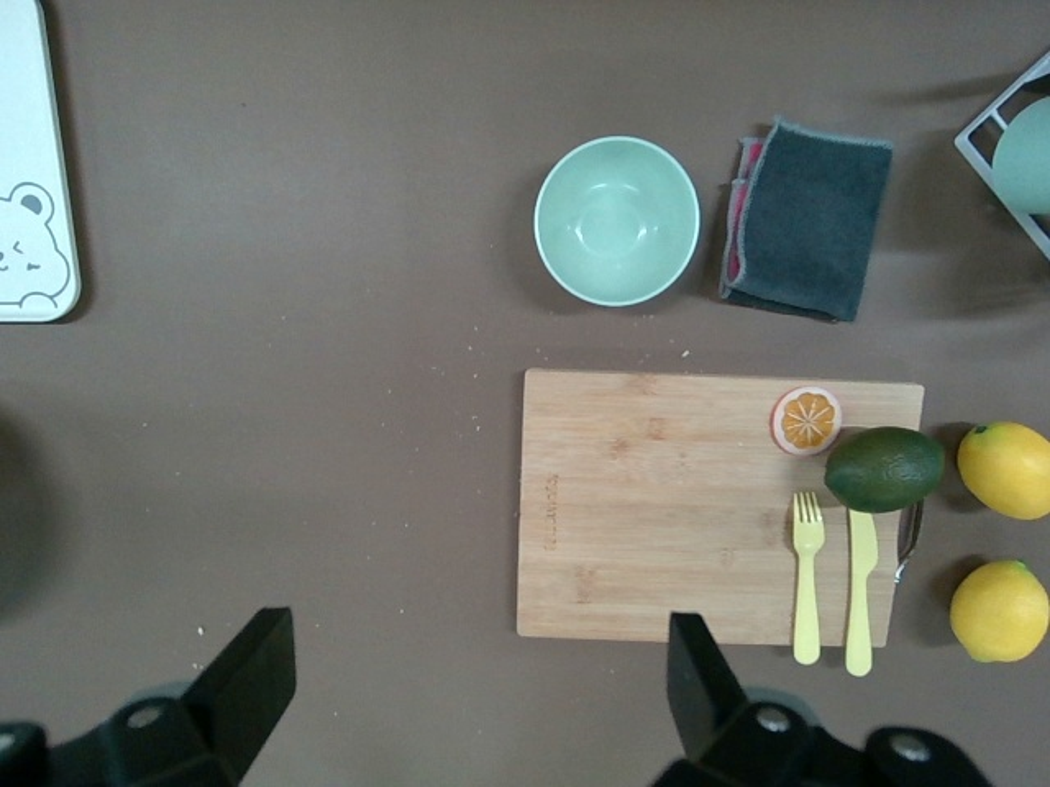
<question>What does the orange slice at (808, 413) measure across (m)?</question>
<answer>0.056 m.</answer>
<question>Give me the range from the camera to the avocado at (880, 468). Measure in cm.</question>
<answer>46.9 cm.</answer>
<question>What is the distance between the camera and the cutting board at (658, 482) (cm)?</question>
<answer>53.5 cm.</answer>
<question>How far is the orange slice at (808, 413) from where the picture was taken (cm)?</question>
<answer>51.6 cm.</answer>
